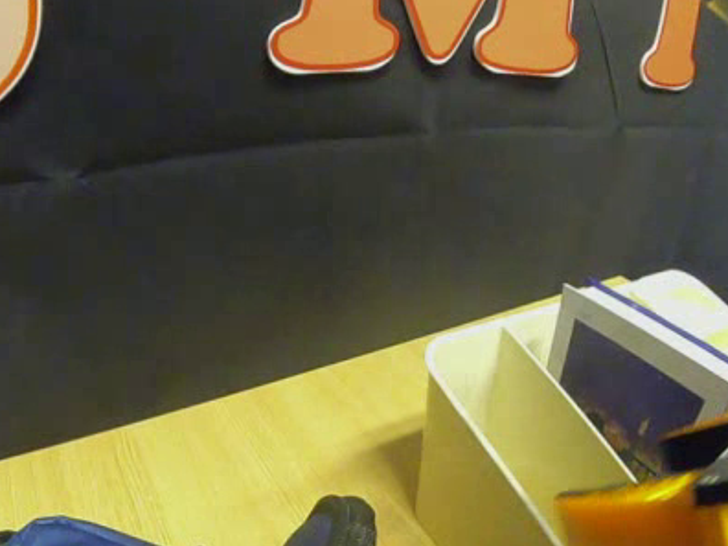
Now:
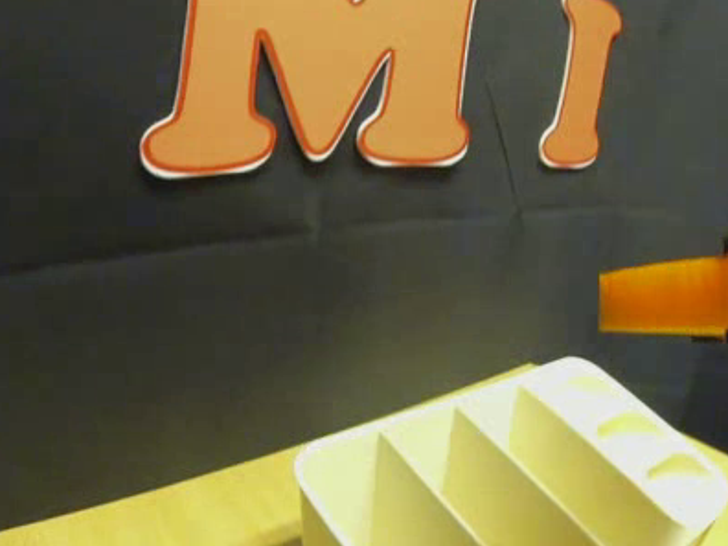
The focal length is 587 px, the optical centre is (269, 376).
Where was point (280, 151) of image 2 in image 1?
[402, 53]
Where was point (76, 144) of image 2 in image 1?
[200, 42]
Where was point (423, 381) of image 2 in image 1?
[528, 284]
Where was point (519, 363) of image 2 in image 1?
[617, 272]
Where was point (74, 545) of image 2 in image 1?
[182, 443]
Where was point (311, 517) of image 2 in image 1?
[442, 412]
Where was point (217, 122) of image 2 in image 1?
[343, 23]
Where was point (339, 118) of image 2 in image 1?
[458, 26]
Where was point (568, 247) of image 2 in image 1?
[666, 163]
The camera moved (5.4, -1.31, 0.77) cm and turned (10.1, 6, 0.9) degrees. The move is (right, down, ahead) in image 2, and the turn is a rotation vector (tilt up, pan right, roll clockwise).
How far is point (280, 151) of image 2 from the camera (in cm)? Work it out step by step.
Match in image 1: (402, 53)
Lens distortion: too large to triangulate
Estimated depth: about 49.2 cm
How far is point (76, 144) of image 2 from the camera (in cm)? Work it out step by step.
Match in image 1: (200, 42)
Lens distortion: too large to triangulate
Estimated depth: about 41.1 cm
